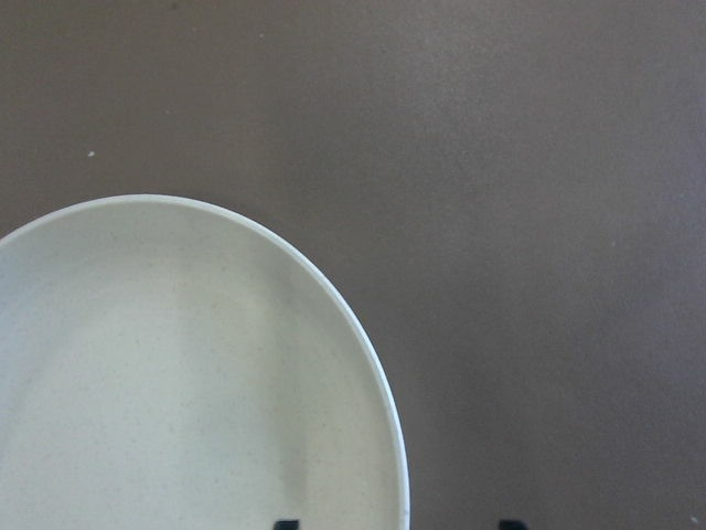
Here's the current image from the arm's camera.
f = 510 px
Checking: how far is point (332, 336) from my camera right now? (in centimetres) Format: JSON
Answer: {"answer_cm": 17.6}
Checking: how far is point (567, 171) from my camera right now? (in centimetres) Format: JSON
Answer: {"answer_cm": 18.6}
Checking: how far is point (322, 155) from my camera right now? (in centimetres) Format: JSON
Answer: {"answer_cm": 20.4}
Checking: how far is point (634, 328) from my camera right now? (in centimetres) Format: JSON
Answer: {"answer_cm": 17.0}
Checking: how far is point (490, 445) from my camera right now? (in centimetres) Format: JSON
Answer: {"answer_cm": 17.0}
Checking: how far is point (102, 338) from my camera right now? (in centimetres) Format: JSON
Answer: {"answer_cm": 19.9}
